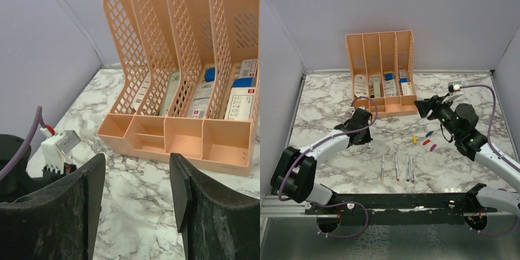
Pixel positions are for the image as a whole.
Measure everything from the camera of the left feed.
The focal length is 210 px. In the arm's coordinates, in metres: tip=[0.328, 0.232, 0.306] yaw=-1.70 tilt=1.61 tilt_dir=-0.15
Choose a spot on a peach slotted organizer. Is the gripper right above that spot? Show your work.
Peach slotted organizer: pixel (184, 135)
Spot straight below the gripper: (211, 250)
Offset right in the image ≈ -0.005 m
Offset up in the image ≈ 0.220 m
Image right, in the arm's axes = (cos(yaw), sin(yaw)) = (cos(-1.70), sin(-1.70)) = (-0.129, -0.992)
Image up, in the arm's axes = (-sin(yaw), cos(yaw)) = (0.992, -0.129)
Move = offset right * image right + offset up * image up = -0.005 * (-0.129, -0.992) + 0.220 * (0.992, -0.129) = (0.219, -0.023) m
New position = tip + move = (0.328, 0.232) + (0.219, -0.023) = (0.547, 0.209) m
Distance to move = sqrt(0.219^2 + (-0.023)^2) = 0.220 m
Lined up (within 0.02 m)? 0.220 >= 0.02, so no
